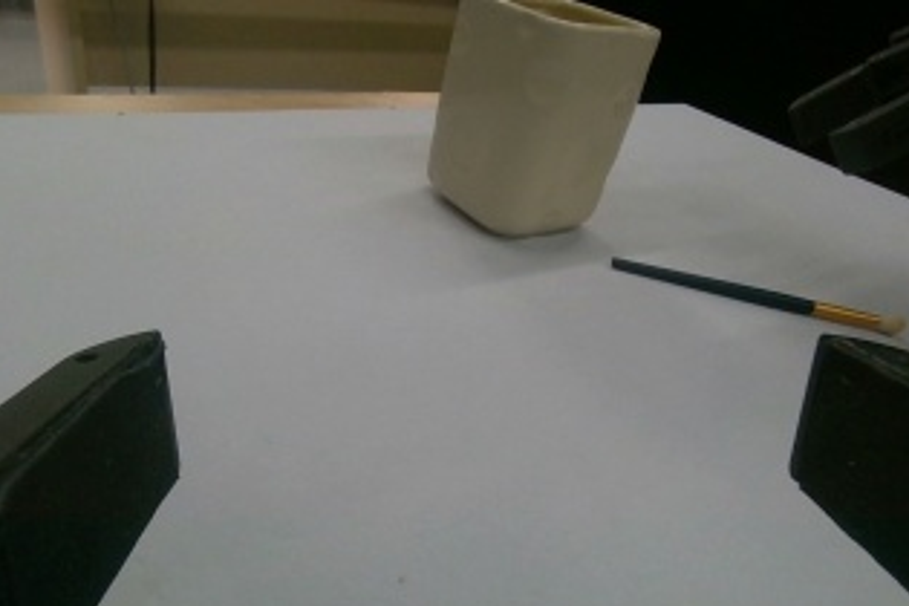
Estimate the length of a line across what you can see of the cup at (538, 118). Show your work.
Actual span ~ 9.6 cm
Edge pixels: (442, 89), (618, 143)
Apparent span = sqrt((618 - 442)**2 + (143 - 89)**2) = 184 px
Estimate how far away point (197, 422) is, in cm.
19.4
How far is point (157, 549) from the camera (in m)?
0.159
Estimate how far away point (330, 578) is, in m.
0.162
